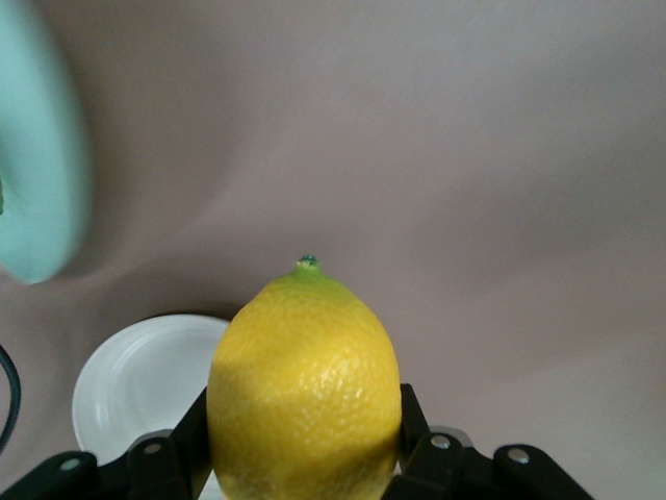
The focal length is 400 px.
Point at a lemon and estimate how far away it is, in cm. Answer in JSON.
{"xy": [304, 411], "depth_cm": 11.6}
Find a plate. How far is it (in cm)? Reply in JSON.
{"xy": [144, 377], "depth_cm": 33.4}
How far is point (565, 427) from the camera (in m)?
0.340
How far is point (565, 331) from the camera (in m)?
0.316
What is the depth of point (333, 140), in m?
0.284
